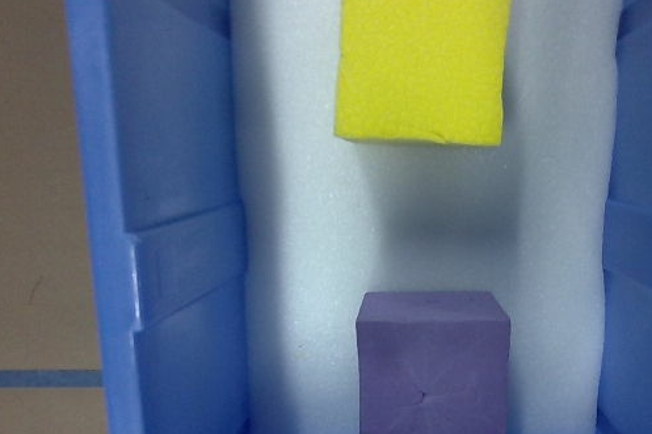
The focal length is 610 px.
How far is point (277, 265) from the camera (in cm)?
28.6
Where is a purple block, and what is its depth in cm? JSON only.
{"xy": [432, 379], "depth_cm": 23.2}
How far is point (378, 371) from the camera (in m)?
0.232
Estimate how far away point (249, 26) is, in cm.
26.6
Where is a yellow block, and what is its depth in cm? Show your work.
Location: (421, 53)
Edges: (340, 51), (503, 57)
Apparent size = sqrt((503 - 340)^2 + (57 - 51)^2) = 163 px
Actual size ≈ 5.7 cm
Depth = focal length * actual size / apparent size = 610 * 5.7 / 163 = 21.3 cm
